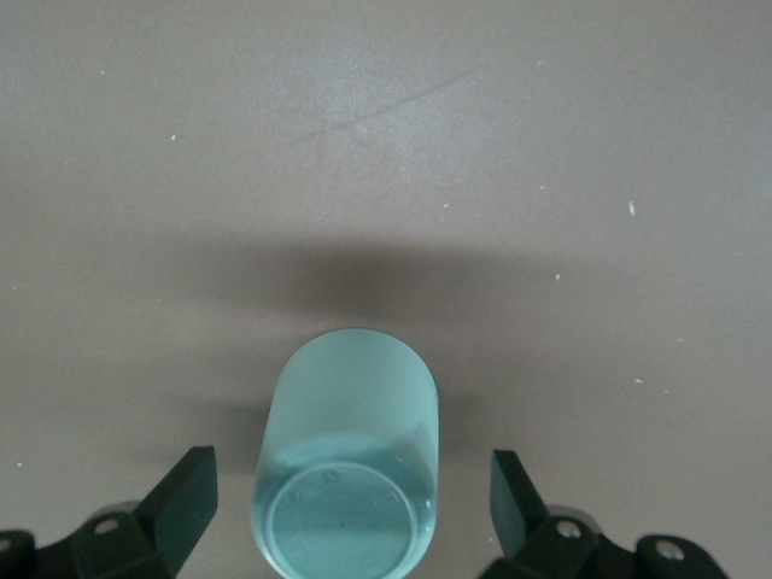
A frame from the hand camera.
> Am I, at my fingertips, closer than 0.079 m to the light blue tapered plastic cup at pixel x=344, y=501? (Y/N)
Y
